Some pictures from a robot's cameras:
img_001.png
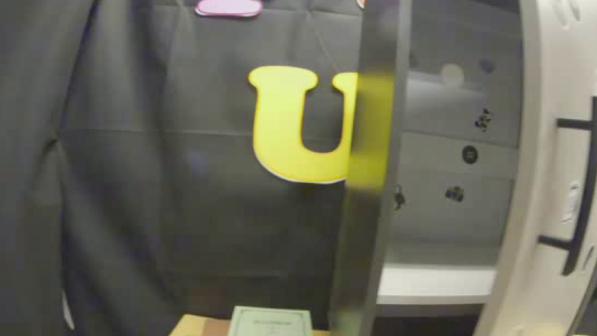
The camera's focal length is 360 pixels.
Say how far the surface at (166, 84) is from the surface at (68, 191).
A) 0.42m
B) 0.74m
A
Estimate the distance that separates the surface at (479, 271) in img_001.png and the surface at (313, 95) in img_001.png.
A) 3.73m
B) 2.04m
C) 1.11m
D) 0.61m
D
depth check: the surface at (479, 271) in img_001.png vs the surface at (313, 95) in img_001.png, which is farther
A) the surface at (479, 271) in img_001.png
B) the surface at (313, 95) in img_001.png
B
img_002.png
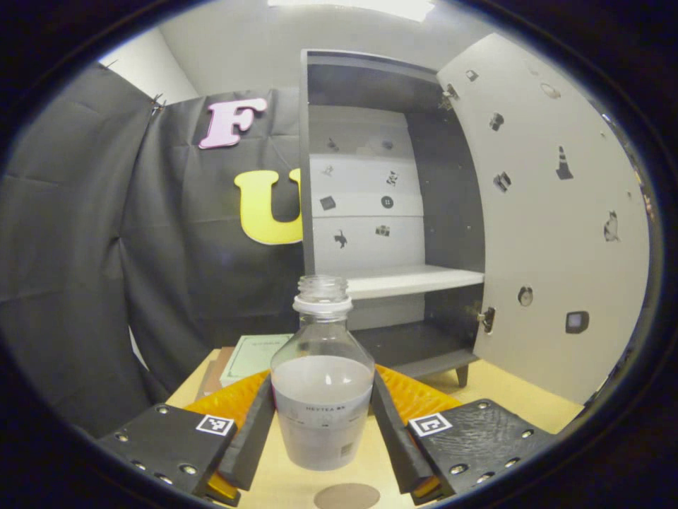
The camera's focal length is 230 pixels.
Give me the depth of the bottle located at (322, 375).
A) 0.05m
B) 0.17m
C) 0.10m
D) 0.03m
C
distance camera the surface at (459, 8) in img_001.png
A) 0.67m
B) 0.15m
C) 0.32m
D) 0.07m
A
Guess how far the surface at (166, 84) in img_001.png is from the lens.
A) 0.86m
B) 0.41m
A
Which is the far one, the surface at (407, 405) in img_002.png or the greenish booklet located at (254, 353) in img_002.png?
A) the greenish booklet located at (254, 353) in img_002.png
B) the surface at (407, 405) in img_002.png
A
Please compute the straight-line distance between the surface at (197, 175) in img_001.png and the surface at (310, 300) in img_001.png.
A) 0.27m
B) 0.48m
B
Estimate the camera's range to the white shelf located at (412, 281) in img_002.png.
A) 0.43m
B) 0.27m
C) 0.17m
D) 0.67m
A
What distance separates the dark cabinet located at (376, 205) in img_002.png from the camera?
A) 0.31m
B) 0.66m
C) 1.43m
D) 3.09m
B
